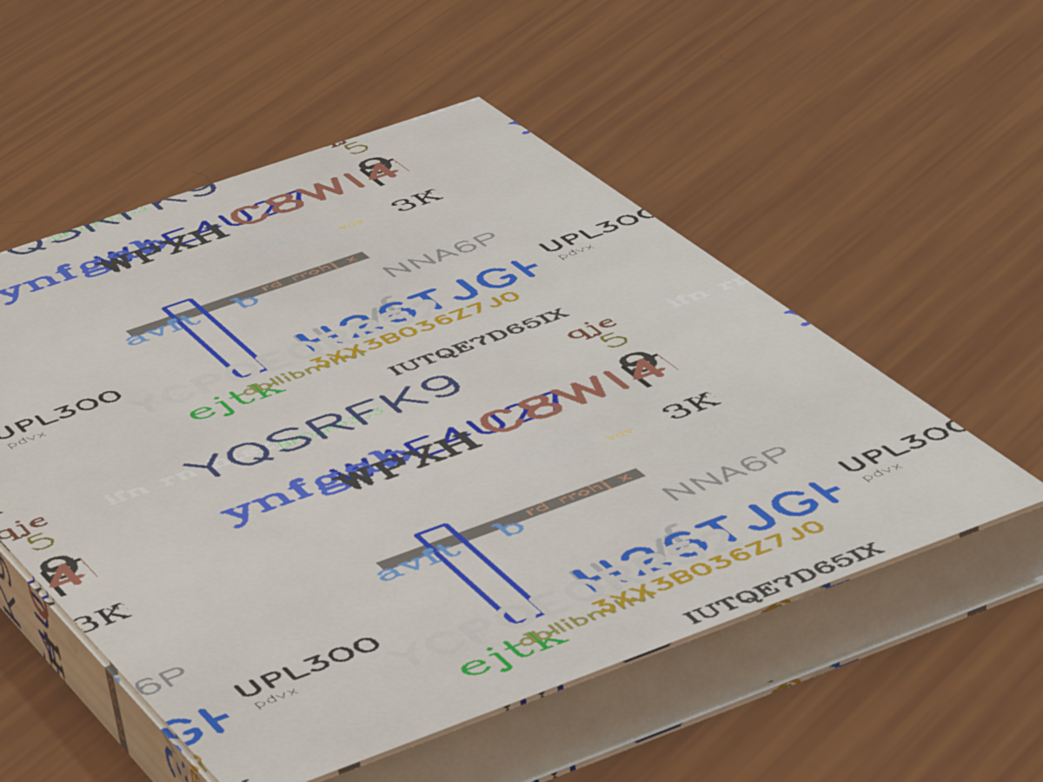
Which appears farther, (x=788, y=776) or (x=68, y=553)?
(x=68, y=553)

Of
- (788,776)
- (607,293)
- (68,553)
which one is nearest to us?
(788,776)

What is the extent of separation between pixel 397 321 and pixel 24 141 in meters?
0.169

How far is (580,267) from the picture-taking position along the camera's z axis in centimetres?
80.8

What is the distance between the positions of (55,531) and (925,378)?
0.527 ft

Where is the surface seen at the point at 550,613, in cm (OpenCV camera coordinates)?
(0.5, 3.6, 69.5)

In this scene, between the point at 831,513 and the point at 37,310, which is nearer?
the point at 831,513

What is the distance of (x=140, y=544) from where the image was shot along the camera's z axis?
0.735m

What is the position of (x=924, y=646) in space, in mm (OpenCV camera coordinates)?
(65, 41, 702)

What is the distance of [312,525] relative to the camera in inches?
28.84

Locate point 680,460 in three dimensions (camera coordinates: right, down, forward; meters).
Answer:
(0.027, 0.012, 0.735)

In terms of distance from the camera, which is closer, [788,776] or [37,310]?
[788,776]

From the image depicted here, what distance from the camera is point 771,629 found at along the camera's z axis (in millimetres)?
693

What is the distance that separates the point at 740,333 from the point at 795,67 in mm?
155

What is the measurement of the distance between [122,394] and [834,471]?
14.0 cm

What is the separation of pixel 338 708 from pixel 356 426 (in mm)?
95

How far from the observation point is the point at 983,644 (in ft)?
2.296

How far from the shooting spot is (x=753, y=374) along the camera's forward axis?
75.9cm

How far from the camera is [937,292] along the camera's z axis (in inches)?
32.05

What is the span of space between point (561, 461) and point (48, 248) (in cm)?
15.2

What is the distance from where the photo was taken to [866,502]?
0.714m

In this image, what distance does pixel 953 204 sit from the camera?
84.7 centimetres

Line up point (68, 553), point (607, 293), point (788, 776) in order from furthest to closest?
point (607, 293), point (68, 553), point (788, 776)
